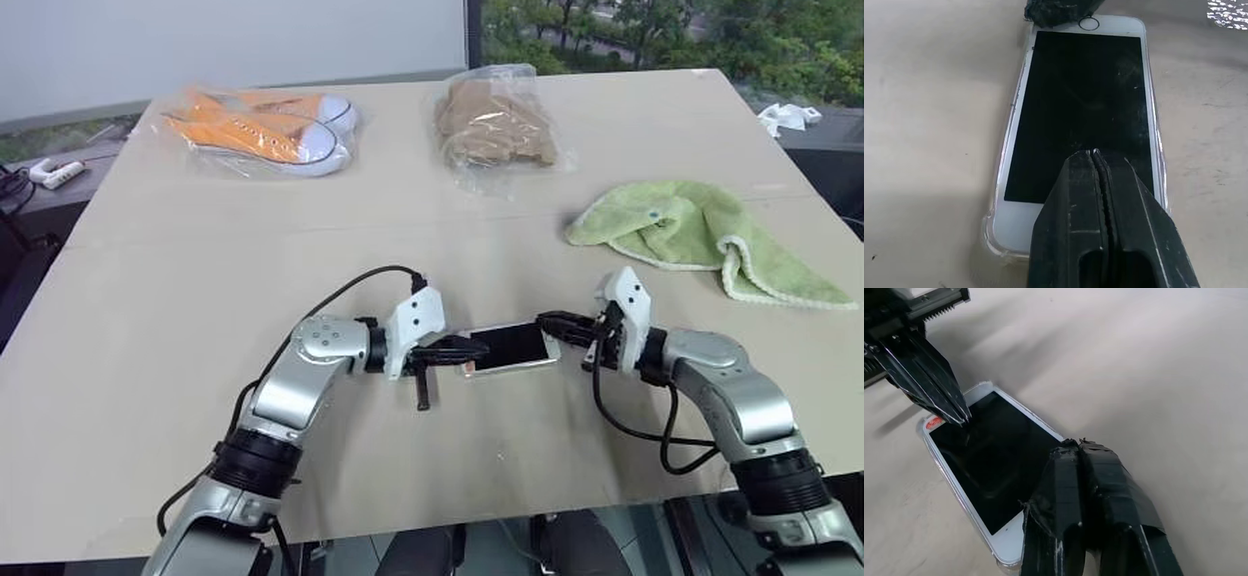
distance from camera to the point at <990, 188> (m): 0.112
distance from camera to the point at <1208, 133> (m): 0.129
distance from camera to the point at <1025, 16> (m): 0.148
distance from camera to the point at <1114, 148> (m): 0.114
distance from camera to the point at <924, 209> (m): 0.107
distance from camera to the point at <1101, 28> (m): 0.150
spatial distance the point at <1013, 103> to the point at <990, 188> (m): 0.038
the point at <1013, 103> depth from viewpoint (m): 0.127
